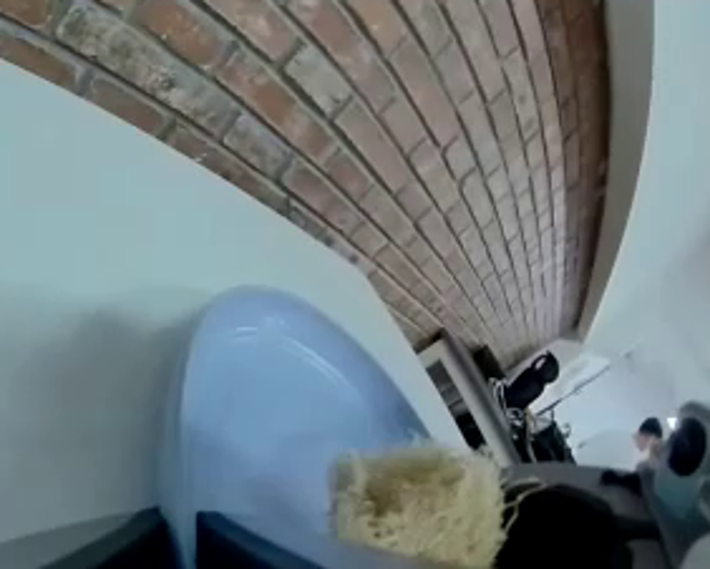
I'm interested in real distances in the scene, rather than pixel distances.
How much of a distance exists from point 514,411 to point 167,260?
5.329ft

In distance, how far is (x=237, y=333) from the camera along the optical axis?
0.178 meters

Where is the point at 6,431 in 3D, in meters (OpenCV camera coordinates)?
(-0.100, 0.045, 0.075)

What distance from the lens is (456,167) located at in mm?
832

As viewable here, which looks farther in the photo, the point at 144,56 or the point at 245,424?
the point at 144,56

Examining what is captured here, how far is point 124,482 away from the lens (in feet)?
0.344

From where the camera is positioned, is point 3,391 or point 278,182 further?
point 278,182

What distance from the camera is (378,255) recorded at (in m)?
0.928

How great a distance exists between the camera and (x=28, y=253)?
4.85 inches

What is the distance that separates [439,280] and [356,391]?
97.5 centimetres

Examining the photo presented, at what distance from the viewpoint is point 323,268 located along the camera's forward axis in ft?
1.735

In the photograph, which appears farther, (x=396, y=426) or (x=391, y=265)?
(x=391, y=265)

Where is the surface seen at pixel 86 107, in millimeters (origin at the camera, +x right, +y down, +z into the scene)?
(-218, -170, 267)

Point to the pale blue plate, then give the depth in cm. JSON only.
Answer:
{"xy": [275, 399], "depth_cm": 18.7}

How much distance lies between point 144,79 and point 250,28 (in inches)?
5.48

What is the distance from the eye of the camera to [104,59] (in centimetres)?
32.8

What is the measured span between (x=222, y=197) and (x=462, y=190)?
645 mm

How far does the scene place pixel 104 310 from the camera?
0.478ft
